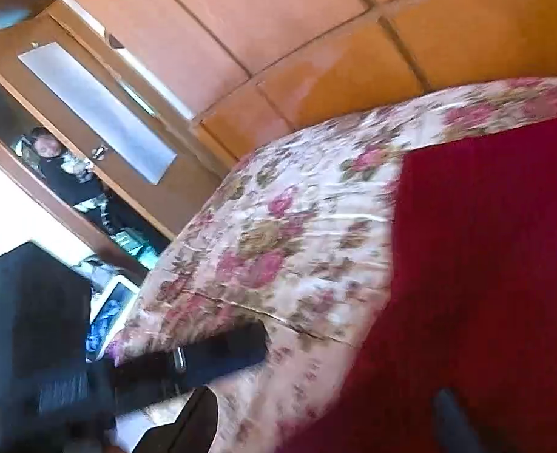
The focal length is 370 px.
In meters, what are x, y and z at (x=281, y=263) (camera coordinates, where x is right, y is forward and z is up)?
(0.003, 0.396, -0.038)

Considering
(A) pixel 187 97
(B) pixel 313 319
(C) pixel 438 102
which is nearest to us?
(B) pixel 313 319

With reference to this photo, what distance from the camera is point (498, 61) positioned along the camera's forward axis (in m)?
0.408

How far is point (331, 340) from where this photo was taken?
273mm

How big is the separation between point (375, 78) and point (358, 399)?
52.3cm

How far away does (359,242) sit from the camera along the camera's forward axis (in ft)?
1.094

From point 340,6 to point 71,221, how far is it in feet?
6.730

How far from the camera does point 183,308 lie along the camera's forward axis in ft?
1.603

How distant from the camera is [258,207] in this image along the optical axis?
21.35 inches

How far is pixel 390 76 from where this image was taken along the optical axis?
55.6 cm

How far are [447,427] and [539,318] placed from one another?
114 millimetres

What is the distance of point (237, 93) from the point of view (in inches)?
33.32

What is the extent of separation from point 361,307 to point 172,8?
75.5 centimetres

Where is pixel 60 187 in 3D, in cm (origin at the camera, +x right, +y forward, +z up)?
(-128.9, 200.2, 28.7)

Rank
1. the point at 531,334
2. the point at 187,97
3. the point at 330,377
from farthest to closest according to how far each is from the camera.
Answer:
the point at 187,97 > the point at 330,377 > the point at 531,334

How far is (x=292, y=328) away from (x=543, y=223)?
0.699 feet

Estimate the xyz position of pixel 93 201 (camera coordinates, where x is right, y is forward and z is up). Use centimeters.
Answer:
(-110.7, 210.5, 19.1)

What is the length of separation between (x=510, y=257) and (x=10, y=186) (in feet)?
8.147

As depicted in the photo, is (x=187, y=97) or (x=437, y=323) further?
(x=187, y=97)

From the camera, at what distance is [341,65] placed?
1.969 ft

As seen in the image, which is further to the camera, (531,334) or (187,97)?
(187,97)

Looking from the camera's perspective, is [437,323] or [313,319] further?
[313,319]

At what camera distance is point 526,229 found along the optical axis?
201 millimetres
